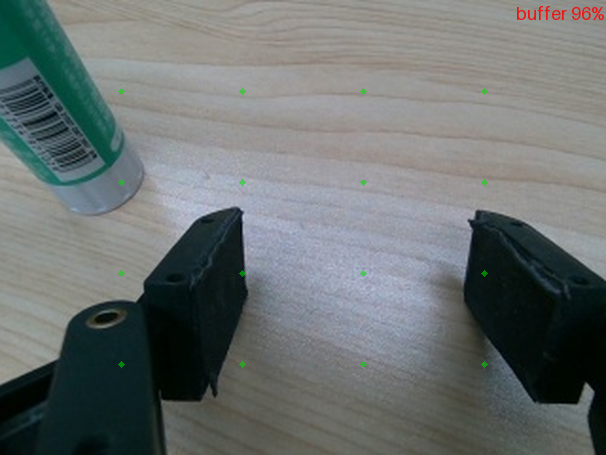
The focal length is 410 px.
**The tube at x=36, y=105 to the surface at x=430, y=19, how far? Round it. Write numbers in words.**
Fourteen centimetres.

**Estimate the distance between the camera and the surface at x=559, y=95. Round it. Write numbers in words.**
Fourteen centimetres.

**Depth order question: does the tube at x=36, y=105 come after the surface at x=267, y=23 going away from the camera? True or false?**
False.

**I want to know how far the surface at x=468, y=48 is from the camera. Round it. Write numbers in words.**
Fifteen centimetres.

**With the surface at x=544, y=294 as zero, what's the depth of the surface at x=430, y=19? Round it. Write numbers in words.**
Ten centimetres.

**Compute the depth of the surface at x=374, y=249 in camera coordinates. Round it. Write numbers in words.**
Eleven centimetres.

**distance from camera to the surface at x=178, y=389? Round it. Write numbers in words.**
Seven centimetres.

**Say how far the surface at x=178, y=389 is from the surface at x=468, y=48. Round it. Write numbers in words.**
Fifteen centimetres.

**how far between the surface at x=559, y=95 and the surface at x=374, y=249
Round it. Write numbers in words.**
Nine centimetres.

